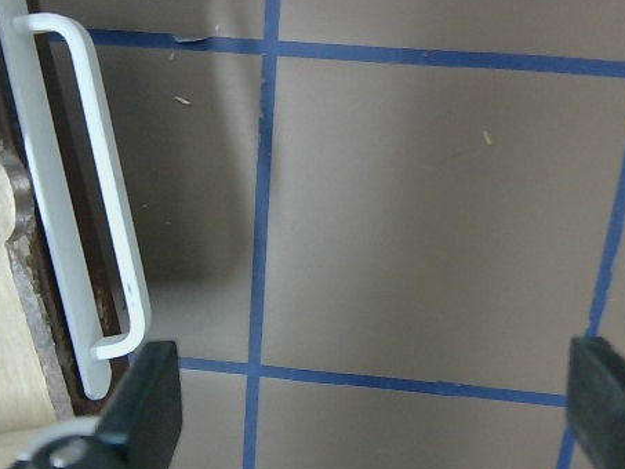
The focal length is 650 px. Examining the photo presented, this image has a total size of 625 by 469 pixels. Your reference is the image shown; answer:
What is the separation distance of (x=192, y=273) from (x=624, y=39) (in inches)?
12.86

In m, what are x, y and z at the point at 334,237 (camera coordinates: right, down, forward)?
(0.015, 0.002, 0.451)

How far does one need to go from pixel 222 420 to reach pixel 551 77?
347mm

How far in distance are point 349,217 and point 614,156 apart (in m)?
0.18

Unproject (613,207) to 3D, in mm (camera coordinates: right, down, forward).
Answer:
(197, -18, 420)

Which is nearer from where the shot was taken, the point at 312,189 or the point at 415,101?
the point at 415,101

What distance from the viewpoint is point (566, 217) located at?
1.396ft

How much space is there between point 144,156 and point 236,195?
0.227 ft

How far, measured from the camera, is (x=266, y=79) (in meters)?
0.42

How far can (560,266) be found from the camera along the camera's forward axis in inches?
17.23

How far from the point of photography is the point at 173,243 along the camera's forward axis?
46.7cm

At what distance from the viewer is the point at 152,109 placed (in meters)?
0.43

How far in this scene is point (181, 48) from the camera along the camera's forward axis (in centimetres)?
41.9

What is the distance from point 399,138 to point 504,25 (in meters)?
0.10

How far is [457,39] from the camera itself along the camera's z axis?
39.6 centimetres

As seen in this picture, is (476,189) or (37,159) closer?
(37,159)

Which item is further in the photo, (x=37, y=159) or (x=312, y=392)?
(x=312, y=392)

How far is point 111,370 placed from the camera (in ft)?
1.10

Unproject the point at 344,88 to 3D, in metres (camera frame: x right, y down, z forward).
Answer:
(0.021, -0.095, 0.415)

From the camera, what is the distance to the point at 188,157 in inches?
17.48

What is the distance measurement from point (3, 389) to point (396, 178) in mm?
273

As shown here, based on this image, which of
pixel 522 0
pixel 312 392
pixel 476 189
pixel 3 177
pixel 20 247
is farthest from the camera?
pixel 312 392

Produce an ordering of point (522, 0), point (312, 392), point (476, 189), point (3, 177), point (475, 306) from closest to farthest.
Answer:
point (3, 177)
point (522, 0)
point (476, 189)
point (475, 306)
point (312, 392)
